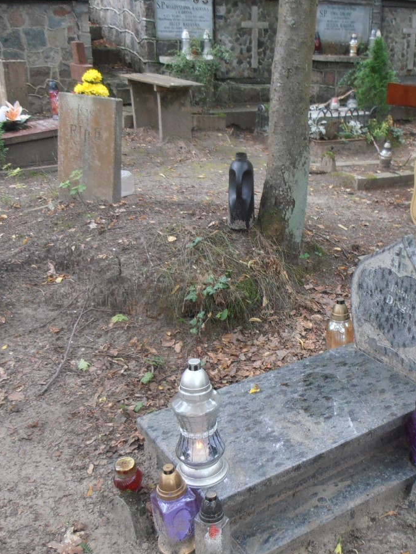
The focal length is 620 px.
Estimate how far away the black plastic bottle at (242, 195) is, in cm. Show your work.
Edges: (241, 152), (241, 230)
True size ≈ 41.4 cm
Size in pixels = 230 − 152 = 78 px
Distance = focal length × true size ÷ size in pixels = 620 × 41.4 ÷ 78 = 329.1 cm
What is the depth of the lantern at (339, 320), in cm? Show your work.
Edges: (336, 299), (341, 345)
True size ≈ 22.1 cm
Size in pixels = √((341 − 336)² + (345 − 299)²) = 46 px
Distance = focal length × true size ÷ size in pixels = 620 × 22.1 ÷ 46 = 297.9 cm
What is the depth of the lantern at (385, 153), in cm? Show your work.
Edges: (386, 140), (385, 170)
True size ≈ 23.6 cm
Size in pixels = √((386 − 385)² + (170 − 140)²) = 30 px
Distance = focal length × true size ÷ size in pixels = 620 × 23.6 ÷ 30 = 487.7 cm
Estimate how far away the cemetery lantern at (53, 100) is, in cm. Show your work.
Edges: (51, 79), (57, 116)
True size ≈ 33.7 cm
Size in pixels = √((57 − 51)² + (116 − 79)²) = 37 px
Distance = focal length × true size ÷ size in pixels = 620 × 33.7 ÷ 37 = 564.7 cm
